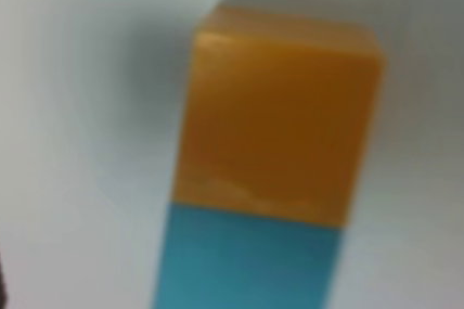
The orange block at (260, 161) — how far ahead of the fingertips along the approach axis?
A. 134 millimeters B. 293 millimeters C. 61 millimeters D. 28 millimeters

D

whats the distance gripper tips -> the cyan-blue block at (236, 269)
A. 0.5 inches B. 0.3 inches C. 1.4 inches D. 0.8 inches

C

